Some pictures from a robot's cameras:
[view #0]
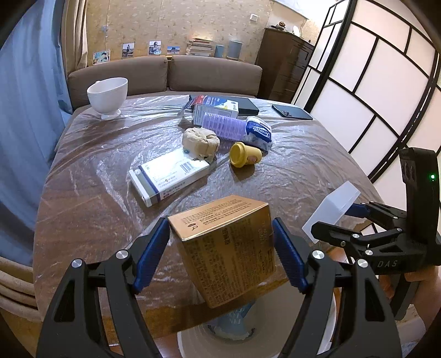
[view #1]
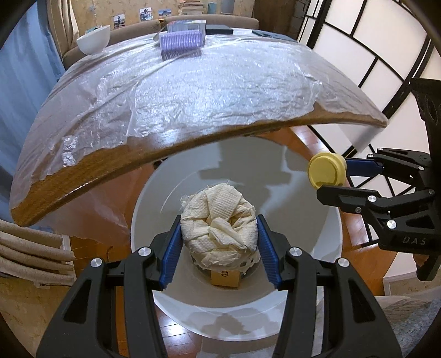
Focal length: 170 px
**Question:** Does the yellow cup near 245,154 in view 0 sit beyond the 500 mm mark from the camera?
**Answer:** No.

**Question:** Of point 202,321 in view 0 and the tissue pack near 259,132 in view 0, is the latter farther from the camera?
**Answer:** Yes.

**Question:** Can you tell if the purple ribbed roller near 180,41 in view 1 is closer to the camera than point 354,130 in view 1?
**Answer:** Yes.

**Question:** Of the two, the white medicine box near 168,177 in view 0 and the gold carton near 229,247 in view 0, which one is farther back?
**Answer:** The white medicine box is the more distant one.

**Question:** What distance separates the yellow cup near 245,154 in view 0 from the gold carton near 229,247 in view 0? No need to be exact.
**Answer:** Just about 164 mm.

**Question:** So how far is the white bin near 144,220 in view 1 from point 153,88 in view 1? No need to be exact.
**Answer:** approx 151 mm

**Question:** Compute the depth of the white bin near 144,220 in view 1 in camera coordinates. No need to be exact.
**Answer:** The depth is 180 mm.

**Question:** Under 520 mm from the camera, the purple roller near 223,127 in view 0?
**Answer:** Yes.

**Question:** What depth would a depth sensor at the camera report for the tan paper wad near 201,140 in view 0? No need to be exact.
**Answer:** I'd say 216 mm.

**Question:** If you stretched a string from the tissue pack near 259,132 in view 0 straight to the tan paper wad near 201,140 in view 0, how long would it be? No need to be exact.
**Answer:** ~112 mm

